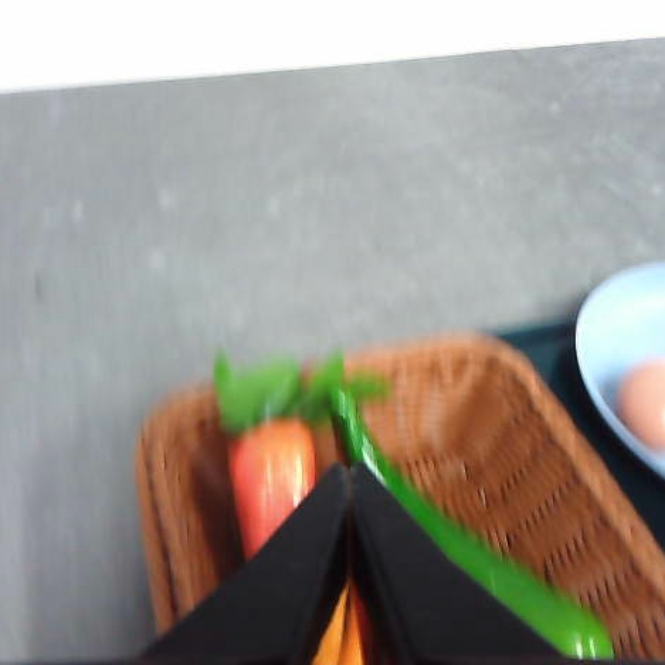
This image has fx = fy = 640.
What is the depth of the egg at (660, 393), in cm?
36.6
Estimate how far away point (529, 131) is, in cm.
63.6
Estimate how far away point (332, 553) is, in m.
0.092
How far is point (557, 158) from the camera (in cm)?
60.6
